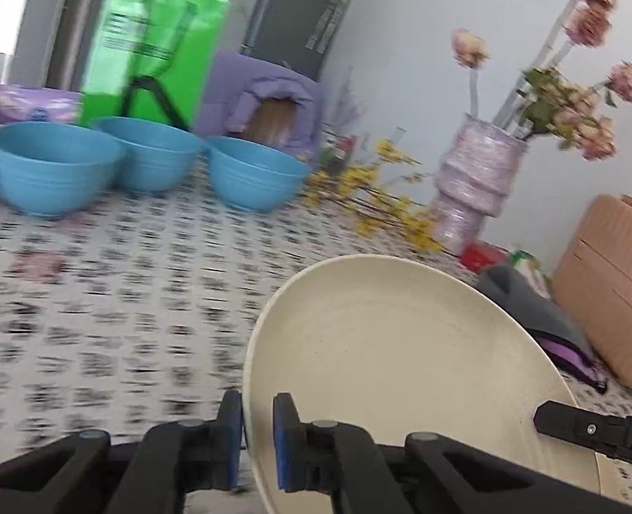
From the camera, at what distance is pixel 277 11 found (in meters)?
2.796

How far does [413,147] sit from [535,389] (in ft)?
5.228

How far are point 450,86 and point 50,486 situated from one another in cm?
171.8

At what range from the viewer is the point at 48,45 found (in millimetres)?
2705

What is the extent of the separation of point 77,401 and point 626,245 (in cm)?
74.8

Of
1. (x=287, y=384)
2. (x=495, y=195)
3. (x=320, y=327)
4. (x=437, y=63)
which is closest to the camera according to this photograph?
(x=287, y=384)

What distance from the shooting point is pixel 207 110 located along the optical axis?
3.972 ft

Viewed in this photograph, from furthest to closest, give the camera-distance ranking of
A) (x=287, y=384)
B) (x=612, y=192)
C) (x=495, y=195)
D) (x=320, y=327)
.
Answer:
1. (x=612, y=192)
2. (x=495, y=195)
3. (x=320, y=327)
4. (x=287, y=384)

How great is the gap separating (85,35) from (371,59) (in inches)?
115.15

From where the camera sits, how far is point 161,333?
1.028ft

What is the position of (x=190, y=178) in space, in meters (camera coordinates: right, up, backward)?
(-0.178, 0.114, -0.637)

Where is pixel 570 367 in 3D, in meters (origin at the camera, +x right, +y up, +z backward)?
(0.342, -0.138, -0.530)

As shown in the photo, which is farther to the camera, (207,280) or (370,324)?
(207,280)

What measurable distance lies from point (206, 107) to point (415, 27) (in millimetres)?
1187

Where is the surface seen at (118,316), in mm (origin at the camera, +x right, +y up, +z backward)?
(-143, -42, -311)

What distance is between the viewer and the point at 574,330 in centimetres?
56.2

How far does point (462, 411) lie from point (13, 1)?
291.9cm

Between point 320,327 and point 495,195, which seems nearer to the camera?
point 320,327

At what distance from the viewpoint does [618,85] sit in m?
0.694

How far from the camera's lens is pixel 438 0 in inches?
66.78

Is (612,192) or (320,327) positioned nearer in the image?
(320,327)

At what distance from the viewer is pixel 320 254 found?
1.833 feet

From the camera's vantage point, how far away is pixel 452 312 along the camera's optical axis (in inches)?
9.31
